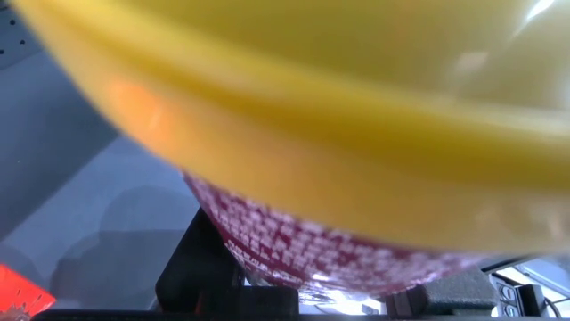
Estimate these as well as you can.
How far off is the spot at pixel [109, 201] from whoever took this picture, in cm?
27.0 cm
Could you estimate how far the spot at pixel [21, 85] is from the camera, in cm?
32.2 cm
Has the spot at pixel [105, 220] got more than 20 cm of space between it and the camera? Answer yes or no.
yes
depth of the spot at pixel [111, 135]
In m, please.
0.315 m
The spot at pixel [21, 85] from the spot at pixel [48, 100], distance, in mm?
36 mm
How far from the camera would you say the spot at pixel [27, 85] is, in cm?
32.4 cm
